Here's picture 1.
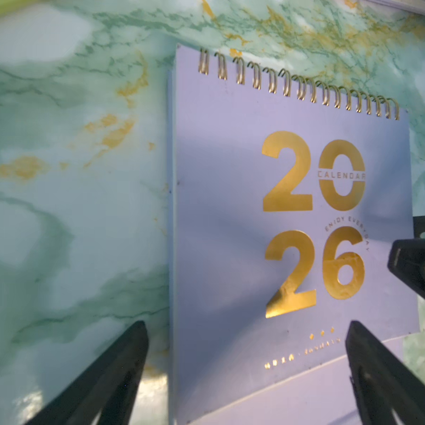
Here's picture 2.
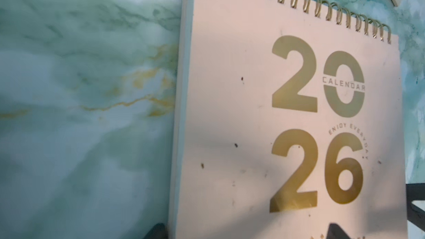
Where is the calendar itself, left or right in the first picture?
right

